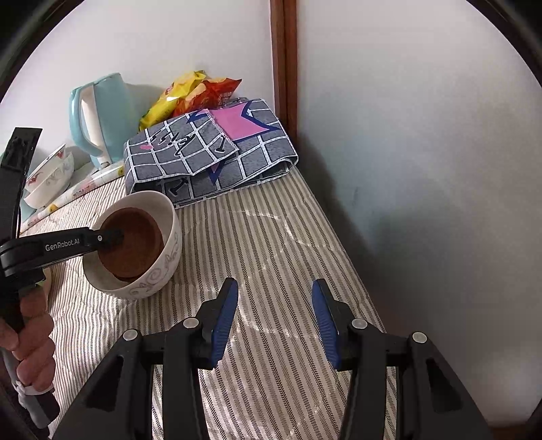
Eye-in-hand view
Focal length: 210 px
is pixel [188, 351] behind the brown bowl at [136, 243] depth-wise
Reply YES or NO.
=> NO
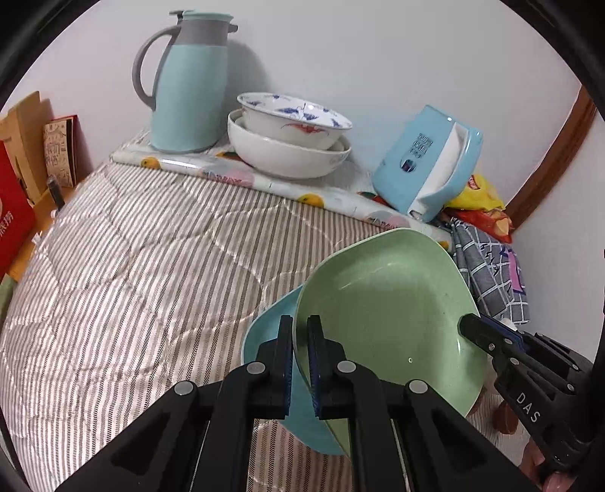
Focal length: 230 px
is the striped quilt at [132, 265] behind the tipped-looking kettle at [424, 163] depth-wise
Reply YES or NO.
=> NO
